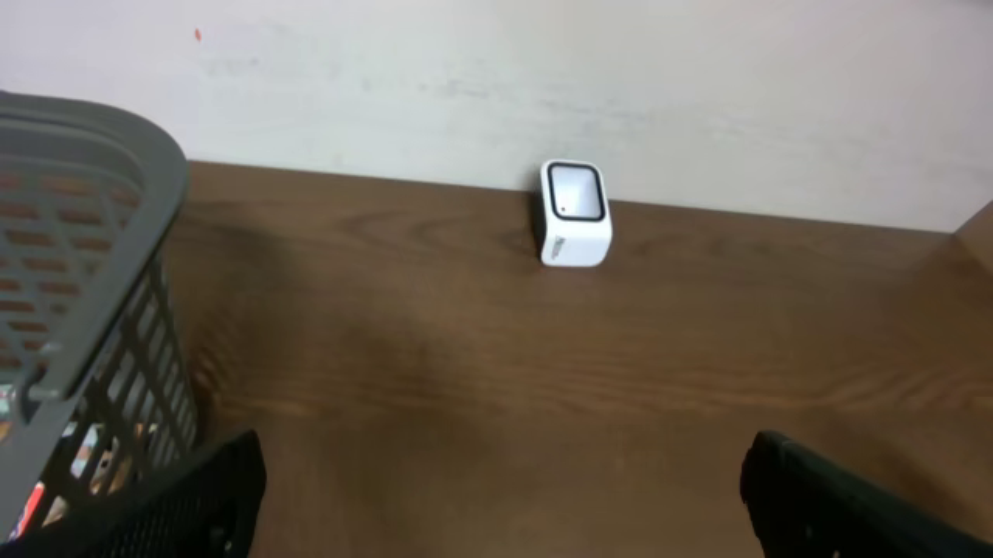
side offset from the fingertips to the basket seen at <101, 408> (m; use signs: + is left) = 0.18
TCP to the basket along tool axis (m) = 0.11
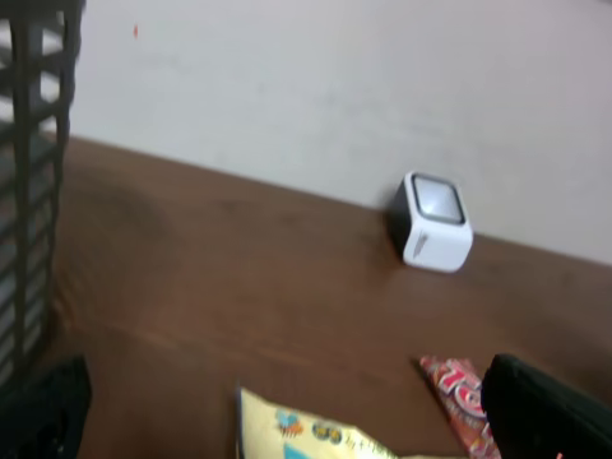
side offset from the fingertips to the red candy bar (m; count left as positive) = -0.15
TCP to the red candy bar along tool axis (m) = 0.20
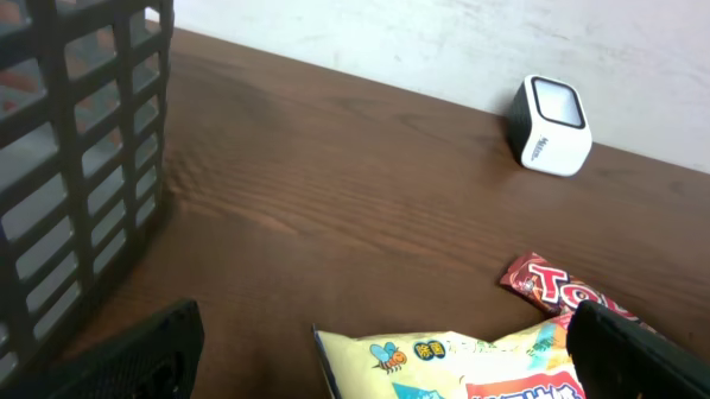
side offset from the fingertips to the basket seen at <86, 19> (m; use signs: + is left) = 0.10
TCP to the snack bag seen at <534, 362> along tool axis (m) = 0.09
